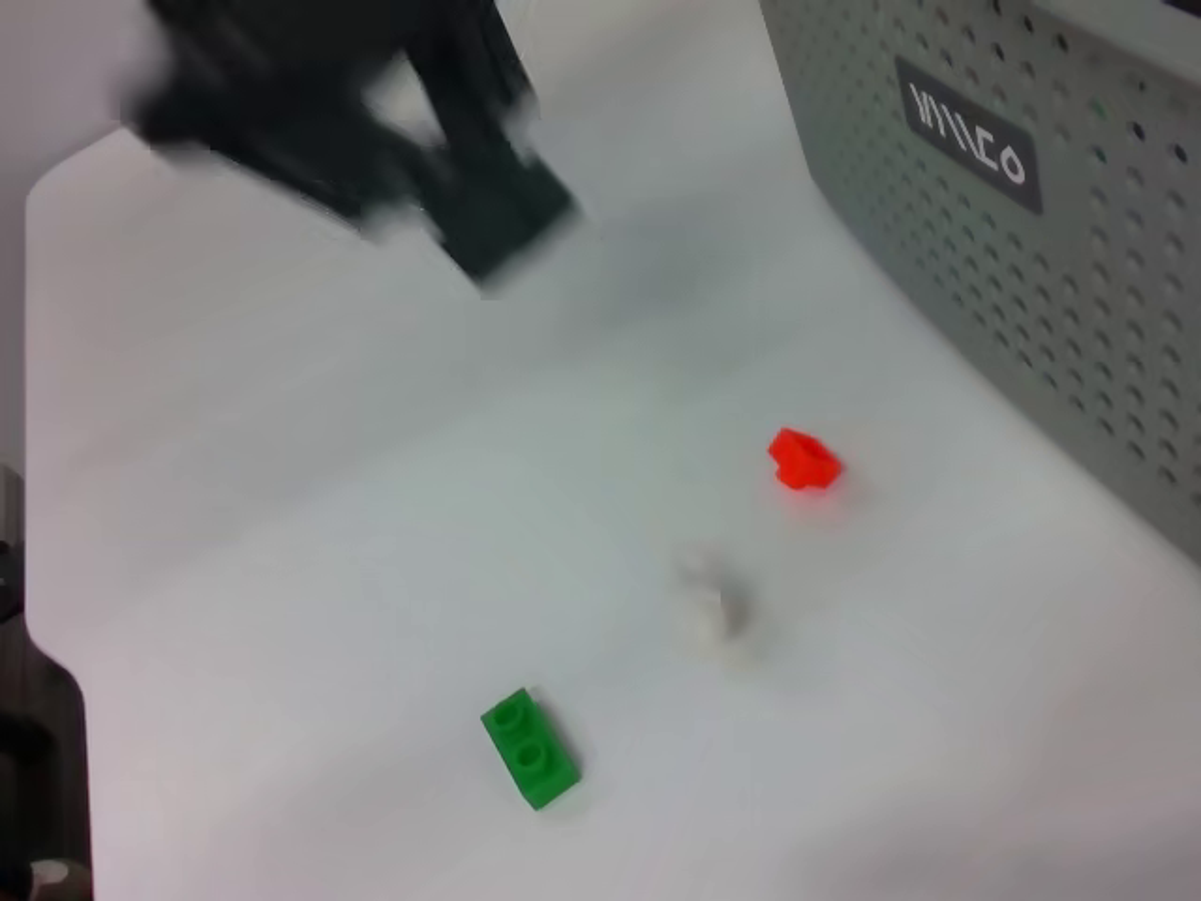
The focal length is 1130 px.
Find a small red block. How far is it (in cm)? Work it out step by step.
Position in the image: (802, 458)
Edge pixels: (775, 439), (827, 486)
Size in the image = sqrt((827 - 775)**2 + (486 - 439)**2) = 70 px
Physical size ~ 2.1 cm
Distance = focal length * physical size / size in the image = 1130 * 2.1 / 70 = 33.9 cm
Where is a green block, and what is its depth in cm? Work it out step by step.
Position in the image: (545, 770)
Edge pixels: (501, 703), (557, 794)
Size in the image = sqrt((557 - 501)**2 + (794 - 703)**2) = 107 px
Physical size ~ 3.2 cm
Distance = focal length * physical size / size in the image = 1130 * 3.2 / 107 = 33.8 cm
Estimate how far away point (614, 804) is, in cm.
31.1
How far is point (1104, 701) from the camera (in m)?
0.28
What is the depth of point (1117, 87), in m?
0.20
